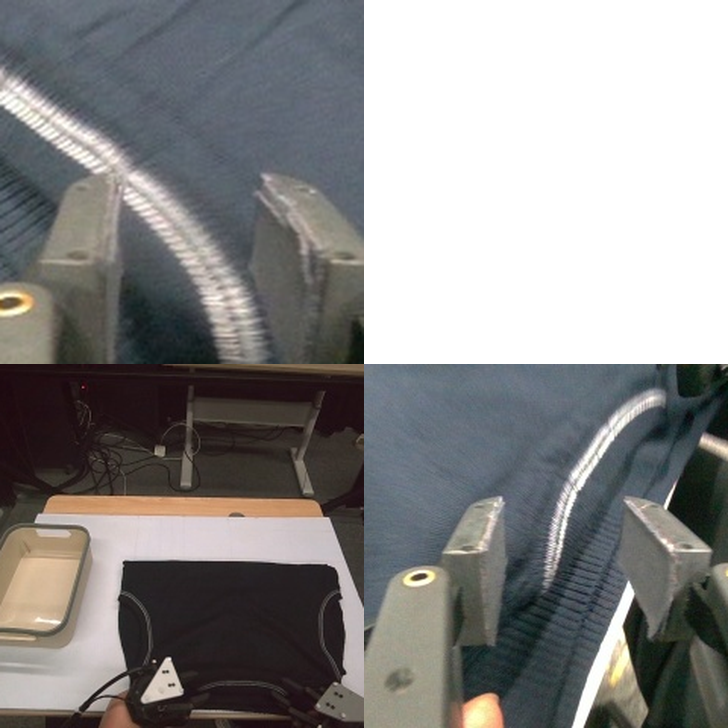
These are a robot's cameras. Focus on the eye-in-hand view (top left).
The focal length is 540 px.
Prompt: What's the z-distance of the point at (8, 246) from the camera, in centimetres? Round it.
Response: 15 centimetres

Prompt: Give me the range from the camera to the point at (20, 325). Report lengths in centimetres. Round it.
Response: 6 centimetres

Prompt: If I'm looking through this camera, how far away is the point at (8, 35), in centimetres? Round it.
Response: 21 centimetres

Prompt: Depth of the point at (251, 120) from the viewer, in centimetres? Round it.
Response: 21 centimetres

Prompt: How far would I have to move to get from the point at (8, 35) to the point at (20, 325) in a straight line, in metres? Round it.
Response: 0.17 metres

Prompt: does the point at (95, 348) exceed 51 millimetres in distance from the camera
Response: yep

